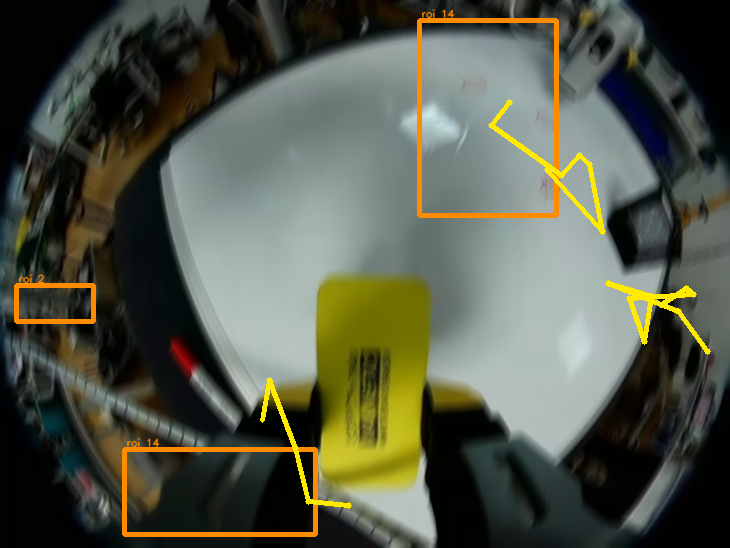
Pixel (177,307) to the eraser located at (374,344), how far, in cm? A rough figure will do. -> approx 21 cm
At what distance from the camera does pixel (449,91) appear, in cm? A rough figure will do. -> Approximately 20 cm.
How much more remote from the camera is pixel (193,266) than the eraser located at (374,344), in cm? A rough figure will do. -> Around 9 cm, I think.
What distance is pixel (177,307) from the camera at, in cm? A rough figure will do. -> Depth: 18 cm.
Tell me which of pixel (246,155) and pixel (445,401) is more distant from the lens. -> Pixel (246,155) is deeper.
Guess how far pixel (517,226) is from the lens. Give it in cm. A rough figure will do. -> About 18 cm from the camera.
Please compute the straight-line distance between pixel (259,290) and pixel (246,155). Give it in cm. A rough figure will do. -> The distance is about 14 cm.
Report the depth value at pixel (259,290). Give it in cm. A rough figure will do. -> 18 cm from the camera.
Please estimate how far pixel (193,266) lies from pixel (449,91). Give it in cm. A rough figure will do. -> Straight line: 33 cm.
